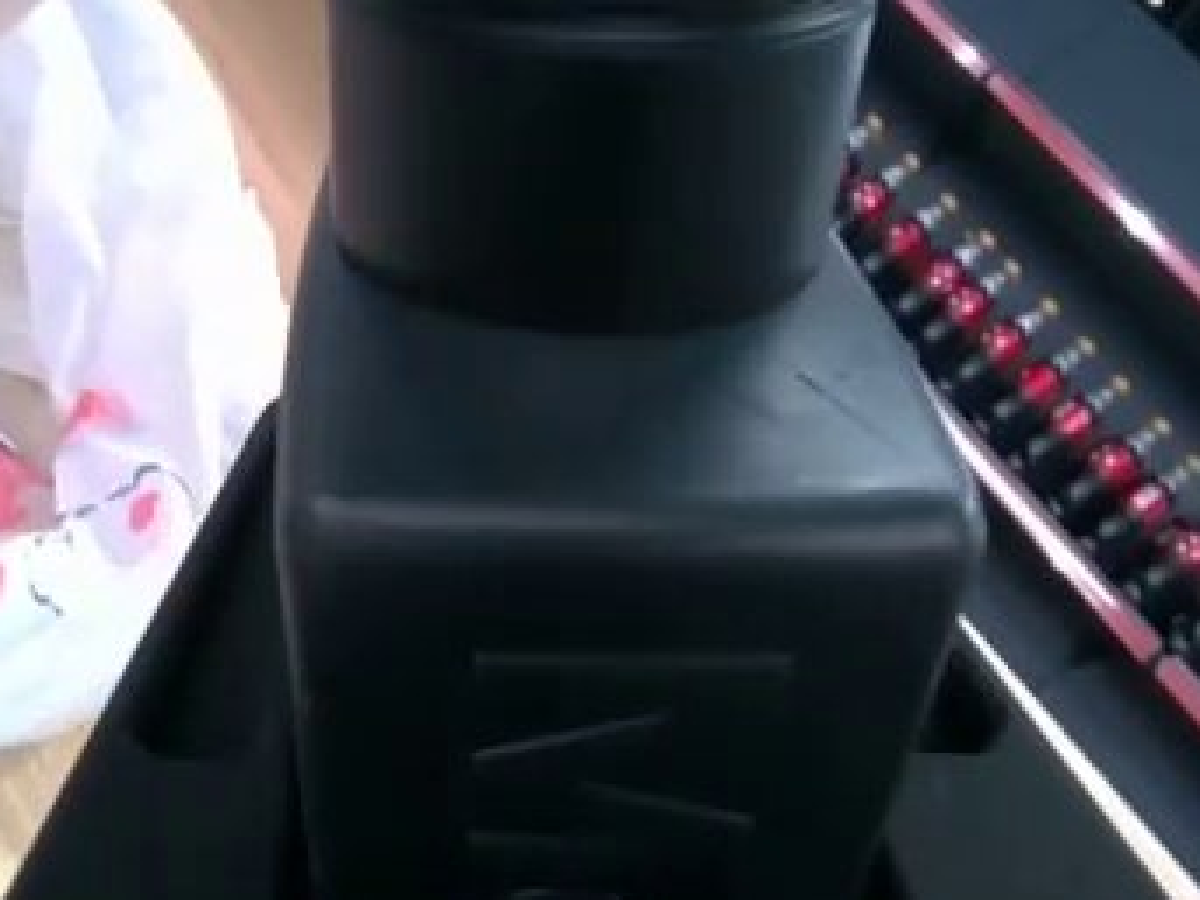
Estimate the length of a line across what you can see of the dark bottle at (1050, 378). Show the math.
Physical size ≈ 19.7 cm
Edge pixels: (992, 437), (1088, 340)
Apparent size = √((1088 − 992)² + (437 − 340)²) = 136 px
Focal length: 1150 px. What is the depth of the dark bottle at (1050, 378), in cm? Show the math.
Distance from the camera = focal length × physical size / apparent size = 1150 × 19.7 / 136 = 166.6 cm
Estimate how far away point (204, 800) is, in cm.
7.3
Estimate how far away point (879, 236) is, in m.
1.750
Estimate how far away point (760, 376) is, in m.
0.060
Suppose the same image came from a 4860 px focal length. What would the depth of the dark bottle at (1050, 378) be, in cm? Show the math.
Distance from the camera = focal length × physical size / apparent size = 4860 × 19.7 / 136 = 704.0 cm
